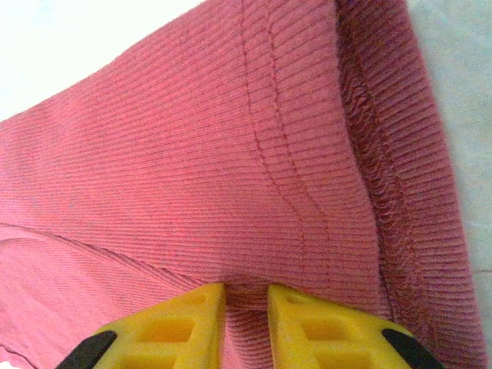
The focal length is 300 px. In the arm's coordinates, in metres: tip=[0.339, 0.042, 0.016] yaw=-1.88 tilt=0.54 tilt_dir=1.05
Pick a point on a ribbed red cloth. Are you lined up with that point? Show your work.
Ribbed red cloth: at (258, 146)
Where the gripper would land: (247, 299)
Error right in the image: about 0.005 m
Error up in the image: about 0.049 m
Image right, in the arm's axes = (cos(yaw), sin(yaw)) = (cos(-1.88), sin(-1.88)) = (-0.304, -0.953)
Image up, in the arm's axes = (-sin(yaw), cos(yaw)) = (0.953, -0.304)
Move = error right * image right + error up * image up = 0.005 * (-0.304, -0.953) + 0.049 * (0.953, -0.304) = (0.045, -0.020) m
Target = tip + move = (0.339, 0.042) + (0.045, -0.020) = (0.384, 0.022) m
Length of the move = sqrt(0.045^2 + (-0.020)^2) = 0.049 m
Lined up (within 0.02 m)? 0.049 >= 0.02, so no
